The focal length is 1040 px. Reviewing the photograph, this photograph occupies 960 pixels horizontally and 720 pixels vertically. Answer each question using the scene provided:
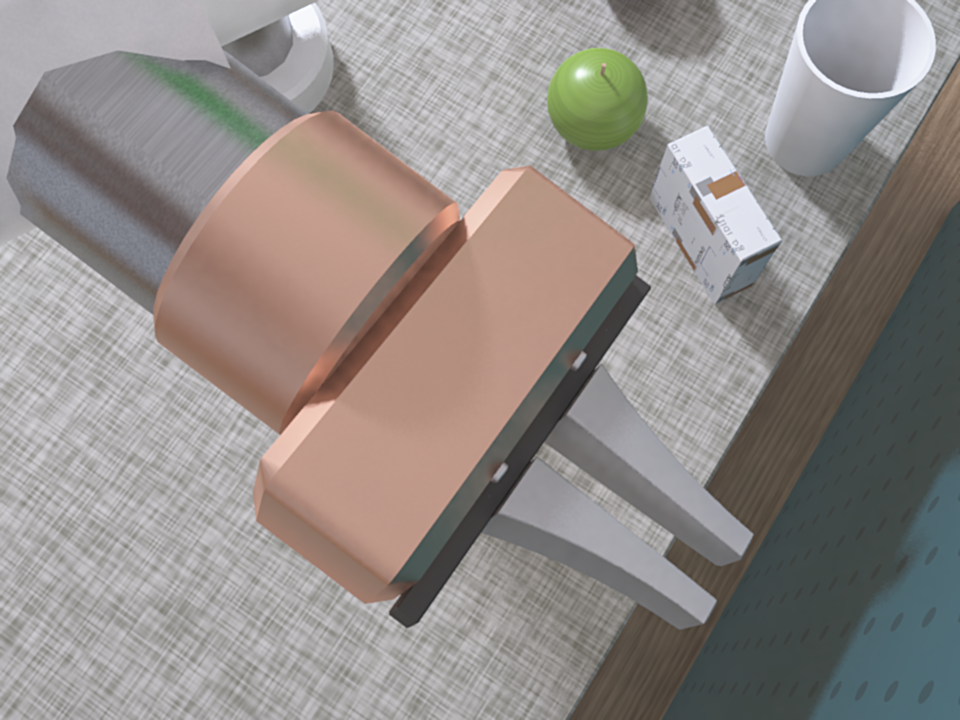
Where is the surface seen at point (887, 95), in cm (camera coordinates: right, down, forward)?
(22.3, -14.5, 56.9)

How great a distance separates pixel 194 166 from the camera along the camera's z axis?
0.729 feet

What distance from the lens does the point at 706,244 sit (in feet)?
2.041

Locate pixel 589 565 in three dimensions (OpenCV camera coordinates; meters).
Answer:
(0.026, 0.048, 0.244)

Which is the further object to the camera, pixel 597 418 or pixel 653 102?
pixel 653 102

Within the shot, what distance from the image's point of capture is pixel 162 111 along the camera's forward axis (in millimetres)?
224

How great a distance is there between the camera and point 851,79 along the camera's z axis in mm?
657

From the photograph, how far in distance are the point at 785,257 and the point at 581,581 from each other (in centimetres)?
24.4

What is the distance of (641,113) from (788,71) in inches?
3.60

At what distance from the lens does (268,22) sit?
0.611 meters

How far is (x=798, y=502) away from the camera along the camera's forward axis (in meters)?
1.205

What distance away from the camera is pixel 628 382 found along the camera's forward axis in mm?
640

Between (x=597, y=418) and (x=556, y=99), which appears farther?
(x=556, y=99)

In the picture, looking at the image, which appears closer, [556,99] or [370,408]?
[370,408]

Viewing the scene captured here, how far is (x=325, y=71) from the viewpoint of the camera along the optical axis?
682 millimetres

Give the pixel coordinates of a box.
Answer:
(713, 215)

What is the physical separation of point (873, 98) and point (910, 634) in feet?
1.021

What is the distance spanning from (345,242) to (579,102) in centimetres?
44.9
